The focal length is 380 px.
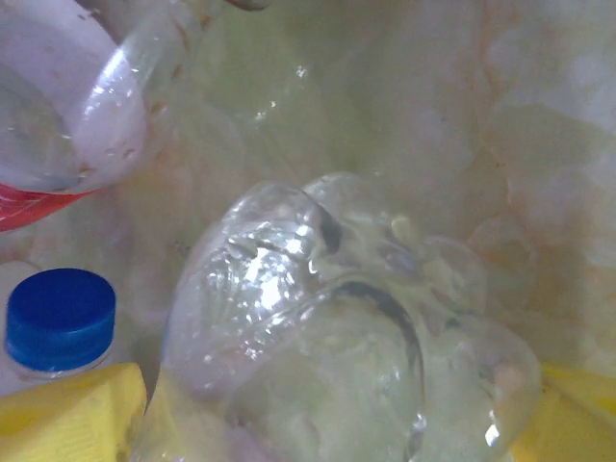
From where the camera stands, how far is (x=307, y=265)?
0.095m

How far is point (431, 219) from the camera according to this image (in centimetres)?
8.9

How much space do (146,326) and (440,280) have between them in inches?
4.87

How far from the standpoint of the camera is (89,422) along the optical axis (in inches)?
2.85

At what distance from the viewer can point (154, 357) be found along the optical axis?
160 mm

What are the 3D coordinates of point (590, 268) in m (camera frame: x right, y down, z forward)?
(0.058, 0.008, 0.076)

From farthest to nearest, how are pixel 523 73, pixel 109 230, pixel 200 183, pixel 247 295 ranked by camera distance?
pixel 109 230 > pixel 200 183 > pixel 247 295 > pixel 523 73

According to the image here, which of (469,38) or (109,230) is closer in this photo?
(469,38)

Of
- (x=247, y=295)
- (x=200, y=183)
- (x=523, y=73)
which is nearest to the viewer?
(x=523, y=73)

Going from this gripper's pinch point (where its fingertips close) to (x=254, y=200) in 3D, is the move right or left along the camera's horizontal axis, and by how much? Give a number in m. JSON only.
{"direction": "left", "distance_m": 0.018}

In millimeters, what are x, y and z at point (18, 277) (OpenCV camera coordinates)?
(-141, 22, 179)

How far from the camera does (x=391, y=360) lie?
8.5 centimetres

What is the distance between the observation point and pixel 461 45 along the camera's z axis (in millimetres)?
76

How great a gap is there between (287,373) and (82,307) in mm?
74

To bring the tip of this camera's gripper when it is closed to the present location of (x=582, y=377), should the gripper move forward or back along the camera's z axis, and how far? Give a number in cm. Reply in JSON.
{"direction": "back", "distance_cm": 1.8}

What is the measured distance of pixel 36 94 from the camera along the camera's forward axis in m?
0.075

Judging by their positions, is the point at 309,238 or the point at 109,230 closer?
the point at 309,238

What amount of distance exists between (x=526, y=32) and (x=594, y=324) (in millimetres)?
62

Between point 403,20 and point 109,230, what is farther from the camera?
point 109,230

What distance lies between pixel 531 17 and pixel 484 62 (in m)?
0.010

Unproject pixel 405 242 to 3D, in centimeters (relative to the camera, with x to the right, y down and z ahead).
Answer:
(2.4, 0.3, 9.3)

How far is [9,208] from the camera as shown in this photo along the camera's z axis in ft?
0.311

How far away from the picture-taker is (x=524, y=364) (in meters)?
0.082

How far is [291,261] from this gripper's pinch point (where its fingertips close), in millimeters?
30

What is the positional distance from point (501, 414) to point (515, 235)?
4.1 cm

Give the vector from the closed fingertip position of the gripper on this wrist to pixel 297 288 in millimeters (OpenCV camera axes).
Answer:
(-5, -22, 1)

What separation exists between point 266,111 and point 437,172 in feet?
0.158
